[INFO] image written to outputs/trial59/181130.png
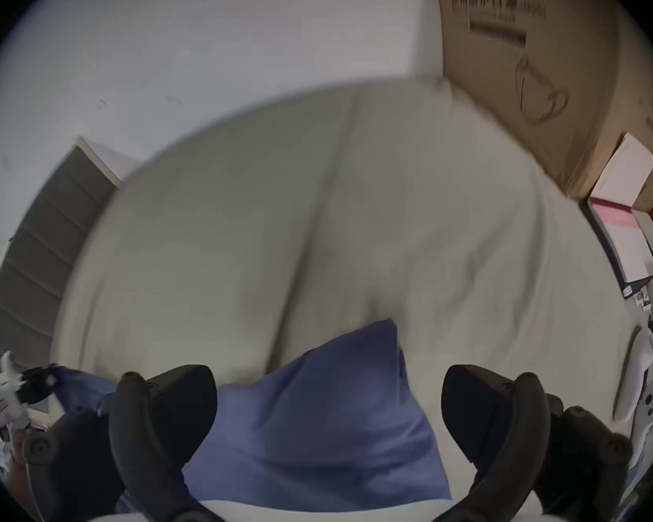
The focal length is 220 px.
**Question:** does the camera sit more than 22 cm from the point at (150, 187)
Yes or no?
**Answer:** yes

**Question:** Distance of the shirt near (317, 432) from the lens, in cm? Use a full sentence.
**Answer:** The distance between the camera and the shirt near (317, 432) comes out to 13.7 cm.

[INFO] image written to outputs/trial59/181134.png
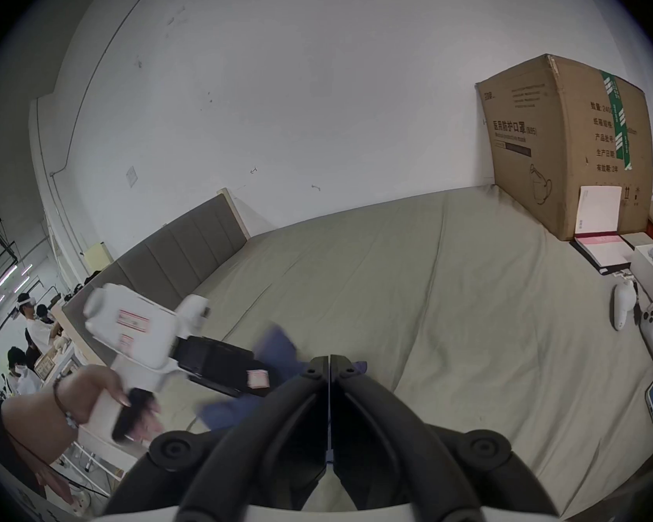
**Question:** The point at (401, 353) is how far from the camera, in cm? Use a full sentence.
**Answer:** From the viewpoint of this photo, the point at (401, 353) is 34.1 cm away.

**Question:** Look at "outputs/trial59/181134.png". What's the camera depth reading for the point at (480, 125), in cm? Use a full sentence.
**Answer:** The estimated depth of the point at (480, 125) from the camera is 73.8 cm.

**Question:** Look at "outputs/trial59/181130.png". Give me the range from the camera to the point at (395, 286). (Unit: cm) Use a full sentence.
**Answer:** Looking through the camera, the point at (395, 286) is about 19.0 cm away.

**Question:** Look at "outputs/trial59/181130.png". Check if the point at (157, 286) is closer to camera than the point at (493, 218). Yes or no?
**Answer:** no

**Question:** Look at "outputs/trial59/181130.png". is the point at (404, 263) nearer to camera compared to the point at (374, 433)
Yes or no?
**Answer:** no

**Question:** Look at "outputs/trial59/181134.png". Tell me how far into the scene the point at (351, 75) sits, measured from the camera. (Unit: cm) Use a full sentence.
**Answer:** The point at (351, 75) sits 79.2 cm from the camera.

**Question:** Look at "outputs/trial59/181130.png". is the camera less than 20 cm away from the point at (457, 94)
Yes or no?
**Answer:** no

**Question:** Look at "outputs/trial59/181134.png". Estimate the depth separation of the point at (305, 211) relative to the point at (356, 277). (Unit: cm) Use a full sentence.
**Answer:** The depth offset of the point at (305, 211) relative to the point at (356, 277) is 67.3 cm.

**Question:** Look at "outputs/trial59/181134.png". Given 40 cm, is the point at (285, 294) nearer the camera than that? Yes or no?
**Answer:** no

